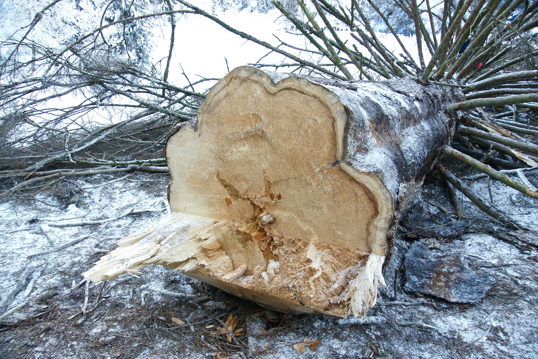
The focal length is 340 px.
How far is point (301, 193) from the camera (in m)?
1.159
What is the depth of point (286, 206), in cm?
120.7
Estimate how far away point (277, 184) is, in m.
1.203
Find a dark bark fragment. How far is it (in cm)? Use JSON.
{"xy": [444, 276], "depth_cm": 141.9}
